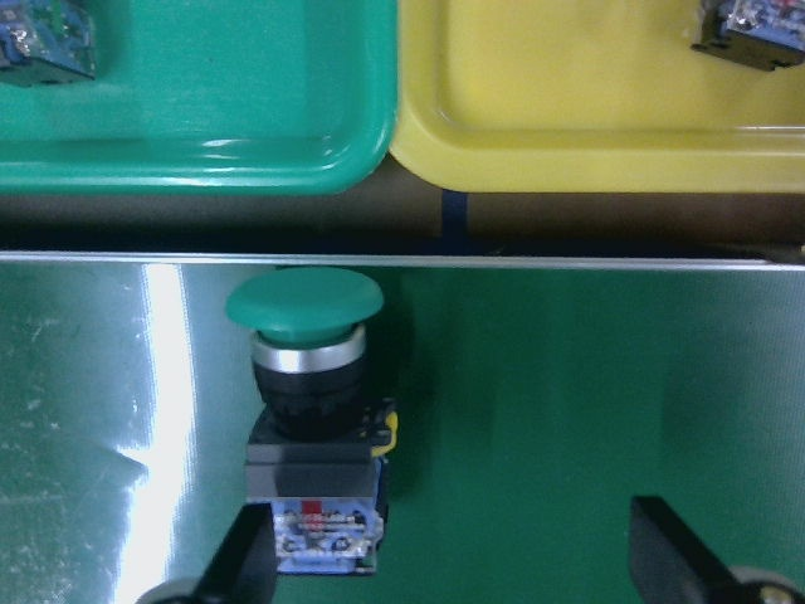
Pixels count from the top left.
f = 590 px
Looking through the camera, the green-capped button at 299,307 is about 13.9 centimeters away.
